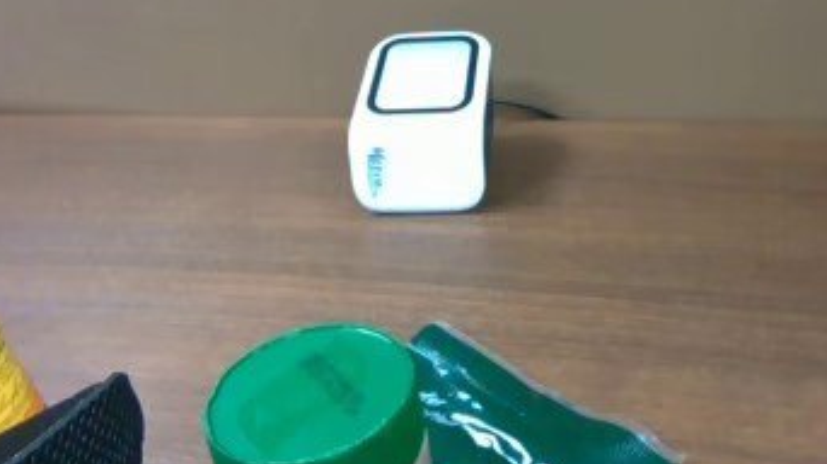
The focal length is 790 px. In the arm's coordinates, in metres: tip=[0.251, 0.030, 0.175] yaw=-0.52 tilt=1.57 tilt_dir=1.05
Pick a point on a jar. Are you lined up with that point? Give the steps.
Jar: pixel (315, 419)
Going straight down, the gripper lands: below the image
Error right in the image ≈ -0.067 m
Error up in the image ≈ 0.103 m
Image right, in the arm's axes = (cos(yaw), sin(yaw)) = (cos(-0.52), sin(-0.52)) = (0.868, -0.497)
Image up, in the arm's axes = (-sin(yaw), cos(yaw)) = (0.497, 0.868)
Move = error right × image right + error up × image up = -0.067 × (0.868, -0.497) + 0.103 × (0.497, 0.868) = (-0.007, 0.123) m
Goal = tip + move = (0.251, 0.030) + (-0.007, 0.123) = (0.244, 0.153) m
Distance to move = √((-0.007)² + 0.123²) = 0.123 m
Lined up (within 0.02 m)? 0.123 ≥ 0.02, so no
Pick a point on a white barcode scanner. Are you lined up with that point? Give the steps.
White barcode scanner: pixel (421, 102)
Going straight down, the gripper lands: below the image
Error right in the image ≈ -0.076 m
Error up in the image ≈ 0.413 m
Image right, in the arm's axes = (cos(yaw), sin(yaw)) = (cos(-0.52), sin(-0.52)) = (0.868, -0.497)
Image up, in the arm's axes = (-sin(yaw), cos(yaw)) = (0.497, 0.868)
Move = error right × image right + error up × image up = -0.076 × (0.868, -0.497) + 0.413 × (0.497, 0.868) = (0.139, 0.396) m
Goal = tip + move = (0.251, 0.030) + (0.139, 0.396) = (0.390, 0.426) m
Distance to move = √(0.139² + 0.396²) = 0.420 m
Lined up (within 0.02 m)? 0.420 ≥ 0.02, so no
